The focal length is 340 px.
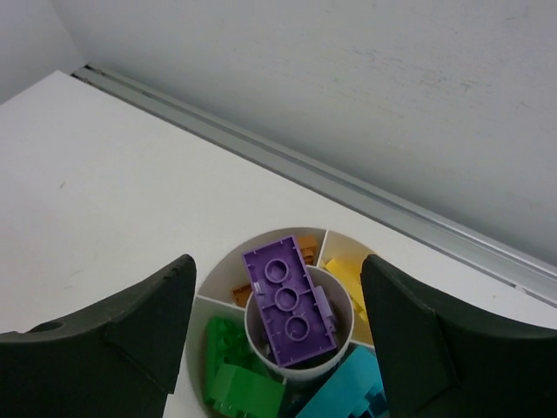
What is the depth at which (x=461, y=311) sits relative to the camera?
0.278 ft

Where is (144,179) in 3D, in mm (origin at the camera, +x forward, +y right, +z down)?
(418, -169, -38)

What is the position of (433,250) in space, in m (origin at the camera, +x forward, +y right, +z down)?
(0.339, 0.150, 0.039)

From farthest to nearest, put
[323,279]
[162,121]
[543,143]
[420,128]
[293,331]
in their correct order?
[162,121]
[420,128]
[543,143]
[323,279]
[293,331]

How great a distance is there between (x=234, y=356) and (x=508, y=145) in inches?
11.37

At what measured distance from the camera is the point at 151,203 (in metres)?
0.396

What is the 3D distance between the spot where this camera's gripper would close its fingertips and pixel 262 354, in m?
0.066

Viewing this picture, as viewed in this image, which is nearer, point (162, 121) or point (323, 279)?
point (323, 279)

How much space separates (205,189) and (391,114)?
0.221 metres

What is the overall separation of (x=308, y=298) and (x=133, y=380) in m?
0.113

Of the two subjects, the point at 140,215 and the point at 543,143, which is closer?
the point at 543,143

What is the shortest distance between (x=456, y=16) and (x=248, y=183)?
0.255 m

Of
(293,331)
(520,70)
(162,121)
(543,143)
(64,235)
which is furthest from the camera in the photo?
(162,121)

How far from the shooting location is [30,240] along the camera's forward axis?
0.378 metres

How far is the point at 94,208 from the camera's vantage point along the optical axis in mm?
398

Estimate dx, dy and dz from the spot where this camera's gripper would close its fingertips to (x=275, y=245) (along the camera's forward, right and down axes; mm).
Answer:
(46, -2, -4)

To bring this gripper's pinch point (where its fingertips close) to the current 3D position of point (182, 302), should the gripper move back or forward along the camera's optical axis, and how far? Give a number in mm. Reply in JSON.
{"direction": "back", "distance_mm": 21}

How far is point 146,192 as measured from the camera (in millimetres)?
407

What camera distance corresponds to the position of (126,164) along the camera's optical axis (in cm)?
43.6

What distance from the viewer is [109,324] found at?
0.077 m

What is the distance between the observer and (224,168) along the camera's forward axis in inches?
16.54

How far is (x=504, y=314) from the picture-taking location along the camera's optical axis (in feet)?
0.980

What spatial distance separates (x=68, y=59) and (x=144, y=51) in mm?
242

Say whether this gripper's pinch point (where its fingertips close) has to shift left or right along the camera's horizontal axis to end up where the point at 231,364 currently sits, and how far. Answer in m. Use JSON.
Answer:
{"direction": "left", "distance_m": 0.029}

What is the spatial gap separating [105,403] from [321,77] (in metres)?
0.357

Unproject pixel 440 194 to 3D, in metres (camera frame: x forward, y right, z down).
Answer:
(0.383, 0.178, -0.019)

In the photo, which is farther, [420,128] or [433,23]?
[420,128]
